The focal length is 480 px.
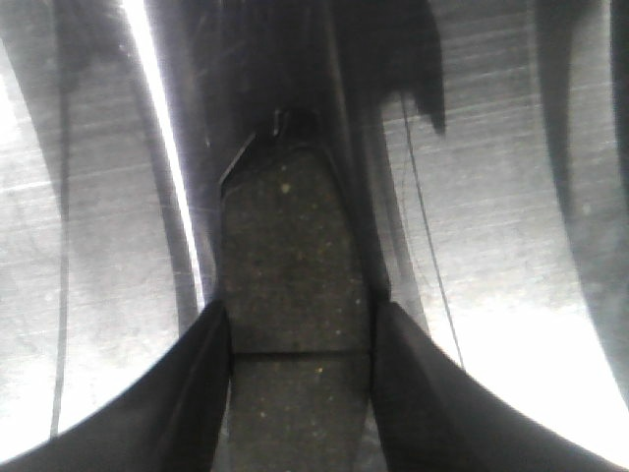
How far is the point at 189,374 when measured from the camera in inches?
3.30

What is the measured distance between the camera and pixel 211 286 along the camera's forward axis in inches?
4.92

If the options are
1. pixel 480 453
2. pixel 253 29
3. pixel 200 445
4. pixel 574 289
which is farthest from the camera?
pixel 574 289

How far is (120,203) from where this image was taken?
11.9cm

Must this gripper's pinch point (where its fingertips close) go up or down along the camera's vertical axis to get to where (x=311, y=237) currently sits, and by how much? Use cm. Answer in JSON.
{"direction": "up", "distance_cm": 2.5}

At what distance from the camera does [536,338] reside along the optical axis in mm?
137

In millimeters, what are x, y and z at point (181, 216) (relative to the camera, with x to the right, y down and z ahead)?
(-30, 1, 120)

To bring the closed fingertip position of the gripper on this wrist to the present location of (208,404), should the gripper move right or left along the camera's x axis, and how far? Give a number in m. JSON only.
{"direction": "left", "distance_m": 0.018}

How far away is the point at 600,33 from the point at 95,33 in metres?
0.118

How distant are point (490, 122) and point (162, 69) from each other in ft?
0.260

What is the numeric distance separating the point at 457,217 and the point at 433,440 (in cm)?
6.5

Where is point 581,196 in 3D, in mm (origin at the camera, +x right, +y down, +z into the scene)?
(72, -5, 127)

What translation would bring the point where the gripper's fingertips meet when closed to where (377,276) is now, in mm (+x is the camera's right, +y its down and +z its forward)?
(19, -14, 6)

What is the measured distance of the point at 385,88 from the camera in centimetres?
11.5

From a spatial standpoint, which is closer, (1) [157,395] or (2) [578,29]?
(1) [157,395]

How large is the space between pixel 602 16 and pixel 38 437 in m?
0.185

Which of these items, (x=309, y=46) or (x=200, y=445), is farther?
(x=309, y=46)

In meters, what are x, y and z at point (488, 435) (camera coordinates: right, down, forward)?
(0.025, 0.030, 0.067)

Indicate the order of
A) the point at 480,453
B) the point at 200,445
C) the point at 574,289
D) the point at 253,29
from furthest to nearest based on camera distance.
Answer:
the point at 574,289 > the point at 253,29 > the point at 200,445 > the point at 480,453

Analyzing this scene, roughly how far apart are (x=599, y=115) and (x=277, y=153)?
0.267ft

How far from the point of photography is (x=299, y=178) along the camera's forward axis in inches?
4.09

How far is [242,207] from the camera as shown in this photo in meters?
0.105

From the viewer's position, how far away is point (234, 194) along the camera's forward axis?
10.5 centimetres

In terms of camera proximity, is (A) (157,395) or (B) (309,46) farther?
(B) (309,46)

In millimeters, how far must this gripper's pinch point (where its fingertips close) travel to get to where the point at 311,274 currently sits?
22

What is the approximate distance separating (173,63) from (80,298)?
65 mm

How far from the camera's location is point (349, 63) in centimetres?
11.2
